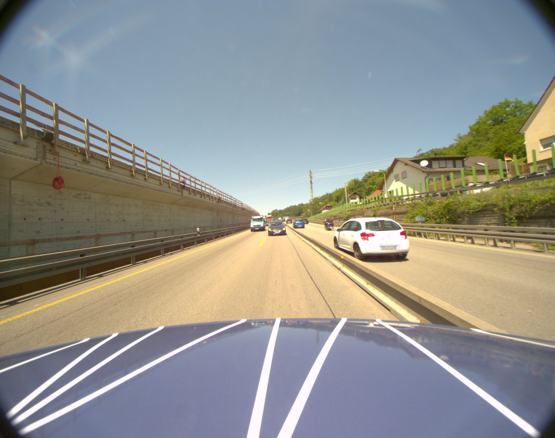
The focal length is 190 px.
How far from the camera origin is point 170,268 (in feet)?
24.0

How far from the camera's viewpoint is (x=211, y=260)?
8.60 metres

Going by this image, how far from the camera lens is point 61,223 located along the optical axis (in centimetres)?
842

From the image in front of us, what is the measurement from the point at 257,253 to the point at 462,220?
40.5ft

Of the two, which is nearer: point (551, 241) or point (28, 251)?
point (551, 241)

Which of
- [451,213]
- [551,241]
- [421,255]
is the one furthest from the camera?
[451,213]

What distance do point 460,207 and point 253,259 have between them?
42.0 ft

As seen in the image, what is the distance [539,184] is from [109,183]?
2172 cm

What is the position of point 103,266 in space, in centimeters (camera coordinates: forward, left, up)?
(616, 552, -144)

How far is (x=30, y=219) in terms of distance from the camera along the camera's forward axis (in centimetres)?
736

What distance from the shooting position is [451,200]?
548 inches

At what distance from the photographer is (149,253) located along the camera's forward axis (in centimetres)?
836

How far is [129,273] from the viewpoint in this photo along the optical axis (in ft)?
22.4

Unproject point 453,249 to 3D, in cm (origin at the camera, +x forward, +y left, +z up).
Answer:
(917, -822, -133)

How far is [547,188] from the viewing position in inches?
367

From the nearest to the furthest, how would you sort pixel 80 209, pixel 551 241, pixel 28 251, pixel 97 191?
pixel 551 241 < pixel 28 251 < pixel 80 209 < pixel 97 191

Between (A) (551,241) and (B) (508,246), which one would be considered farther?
(B) (508,246)

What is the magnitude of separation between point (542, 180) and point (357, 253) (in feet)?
30.6

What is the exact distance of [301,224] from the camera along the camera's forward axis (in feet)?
99.7

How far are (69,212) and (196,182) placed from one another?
37.6 feet

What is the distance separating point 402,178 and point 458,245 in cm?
3079

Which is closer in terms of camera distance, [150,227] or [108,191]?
[108,191]

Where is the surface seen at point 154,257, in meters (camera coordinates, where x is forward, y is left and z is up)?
(10.17, 6.45, -1.89)
